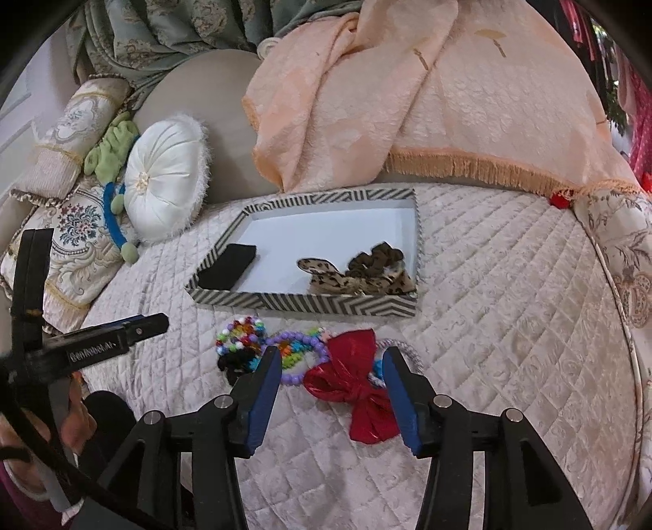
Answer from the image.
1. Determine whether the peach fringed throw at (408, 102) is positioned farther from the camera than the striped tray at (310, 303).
yes
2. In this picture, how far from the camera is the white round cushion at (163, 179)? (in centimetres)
50.1 cm
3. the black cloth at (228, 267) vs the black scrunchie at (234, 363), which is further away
the black cloth
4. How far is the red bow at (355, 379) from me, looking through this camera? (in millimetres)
196 mm
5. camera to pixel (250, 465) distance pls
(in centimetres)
18.4 cm
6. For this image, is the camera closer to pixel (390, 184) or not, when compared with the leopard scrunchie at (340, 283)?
no
